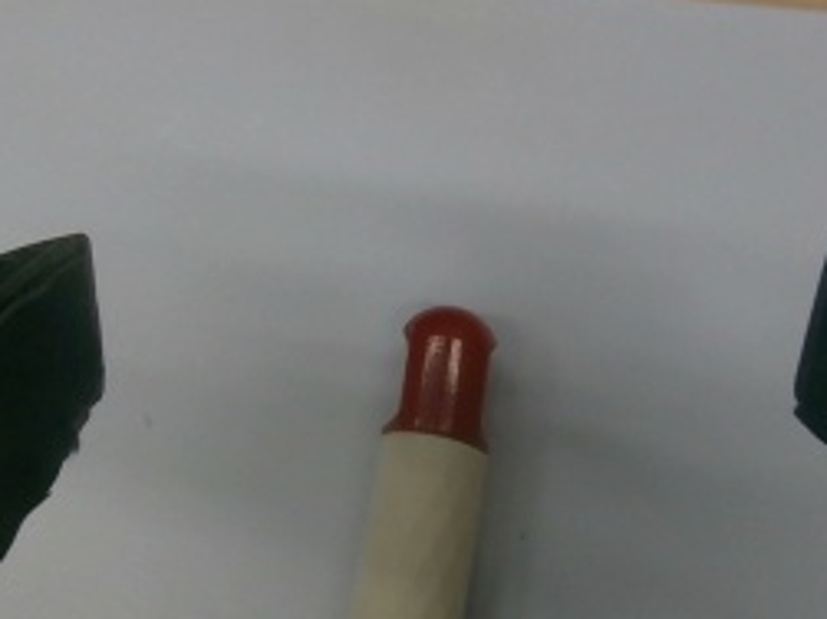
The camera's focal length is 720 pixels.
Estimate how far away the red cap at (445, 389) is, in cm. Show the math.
True size ≈ 2.8 cm
Opposite edges: (437, 433), (461, 311)
Apparent size = √((461 − 437)² + (433 − 311)²) = 124 px
Distance = focal length × true size ÷ apparent size = 720 × 2.8 ÷ 124 = 16.3 cm
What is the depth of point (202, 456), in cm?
17.1
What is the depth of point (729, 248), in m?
0.187
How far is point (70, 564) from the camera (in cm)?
16.1
